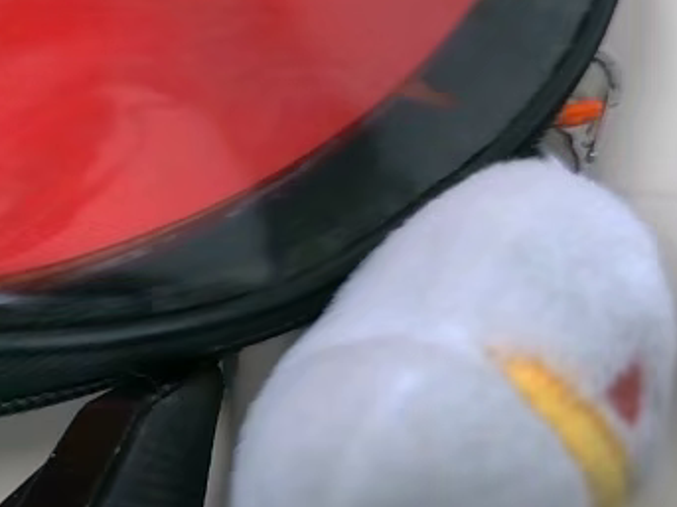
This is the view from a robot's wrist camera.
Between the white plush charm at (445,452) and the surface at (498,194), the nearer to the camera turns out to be the white plush charm at (445,452).
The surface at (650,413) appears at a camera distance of 9 cm.
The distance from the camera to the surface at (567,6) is 13 cm.
